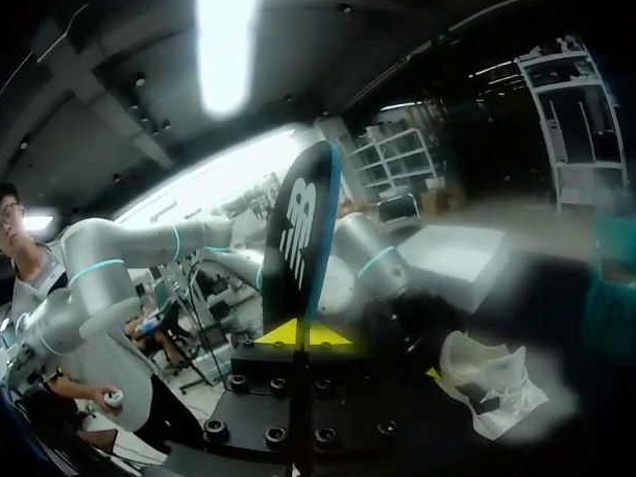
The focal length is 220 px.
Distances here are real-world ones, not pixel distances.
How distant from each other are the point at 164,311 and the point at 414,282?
2.151 meters

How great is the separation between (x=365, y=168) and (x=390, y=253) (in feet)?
16.129

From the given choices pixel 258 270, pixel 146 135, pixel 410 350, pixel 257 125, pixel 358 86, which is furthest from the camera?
pixel 257 125

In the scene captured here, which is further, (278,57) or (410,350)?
(278,57)

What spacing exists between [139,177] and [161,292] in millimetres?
3709

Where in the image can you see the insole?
[297, 232]

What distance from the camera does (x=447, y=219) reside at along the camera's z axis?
2824 millimetres

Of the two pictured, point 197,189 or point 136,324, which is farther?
point 197,189

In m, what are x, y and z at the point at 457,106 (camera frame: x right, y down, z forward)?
(2.823, -2.620, 3.155)

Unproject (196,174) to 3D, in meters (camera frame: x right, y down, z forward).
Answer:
(-2.585, -1.389, 4.062)

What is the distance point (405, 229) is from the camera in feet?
5.747

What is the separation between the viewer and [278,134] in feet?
14.808

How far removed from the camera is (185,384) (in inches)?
61.63

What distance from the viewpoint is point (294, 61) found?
2.761 metres

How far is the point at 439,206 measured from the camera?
3090 mm

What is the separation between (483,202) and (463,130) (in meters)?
1.790

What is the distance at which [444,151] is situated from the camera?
2.997 meters

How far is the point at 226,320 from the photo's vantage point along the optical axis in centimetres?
211.7

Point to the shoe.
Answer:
[490, 388]
